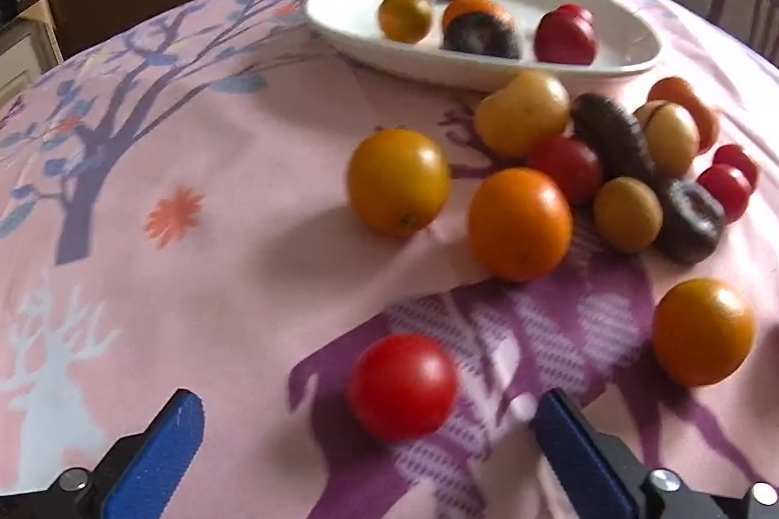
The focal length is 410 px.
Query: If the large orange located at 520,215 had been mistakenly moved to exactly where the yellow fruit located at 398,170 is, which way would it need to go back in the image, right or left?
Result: right
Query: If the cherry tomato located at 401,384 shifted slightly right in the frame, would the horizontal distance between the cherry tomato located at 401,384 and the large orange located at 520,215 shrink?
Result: yes
